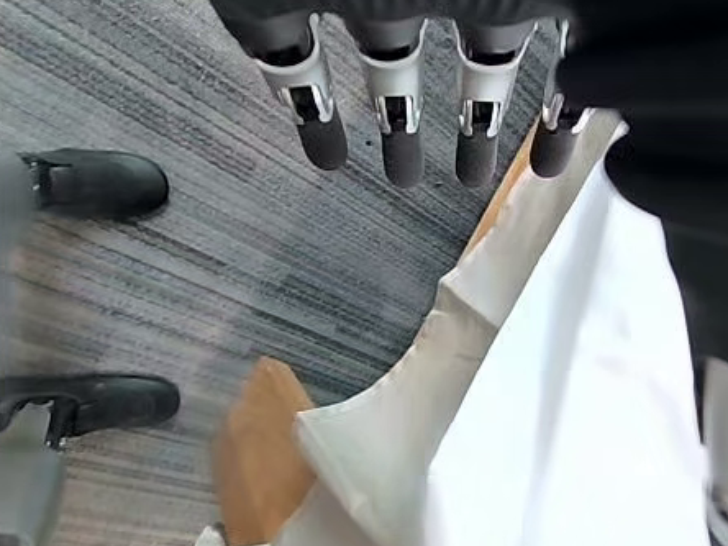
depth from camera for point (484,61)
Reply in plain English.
Point (484,61) sits about 13.4 centimeters away.
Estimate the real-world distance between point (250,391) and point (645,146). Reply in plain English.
About 65.5 centimeters, straight-line.
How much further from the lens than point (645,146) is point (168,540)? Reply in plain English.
By about 63.8 centimeters.
